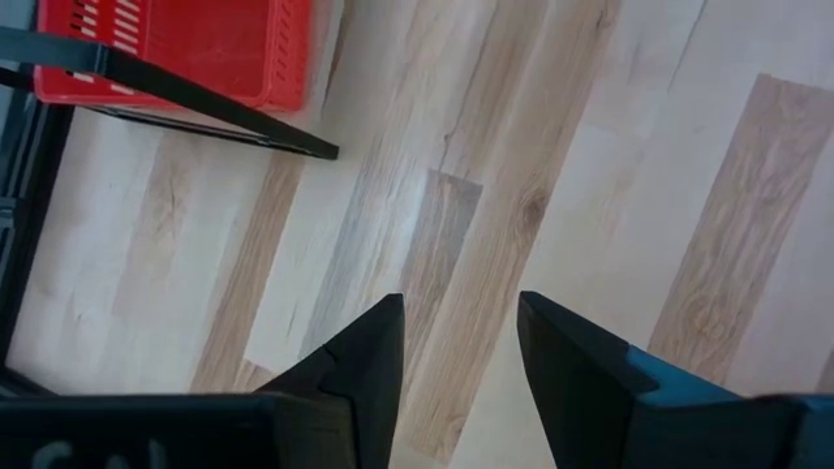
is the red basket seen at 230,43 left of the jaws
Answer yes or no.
yes

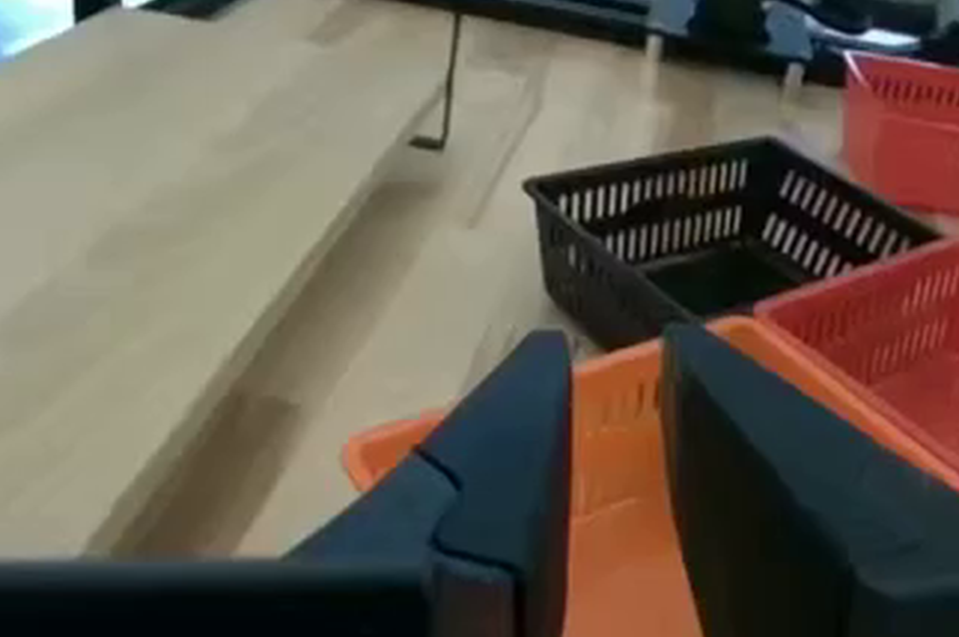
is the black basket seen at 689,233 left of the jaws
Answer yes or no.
no

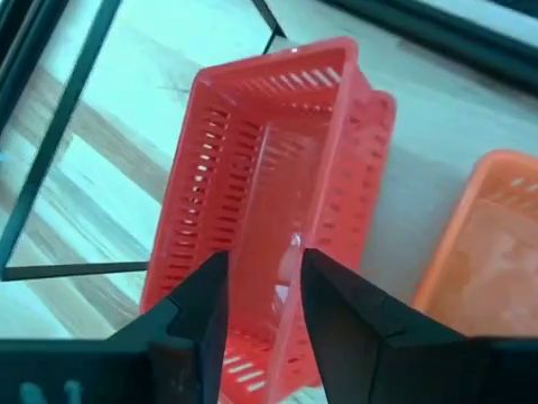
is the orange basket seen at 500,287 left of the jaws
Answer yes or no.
no

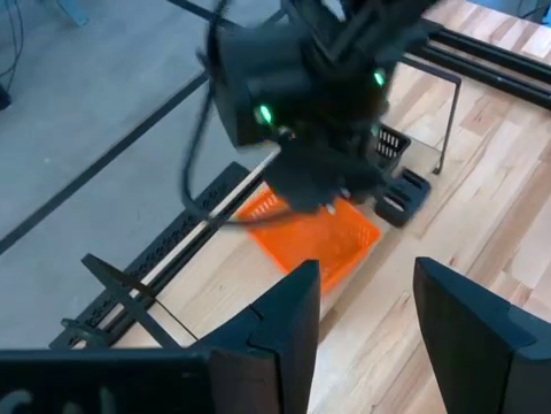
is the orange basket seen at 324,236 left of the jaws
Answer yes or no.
yes

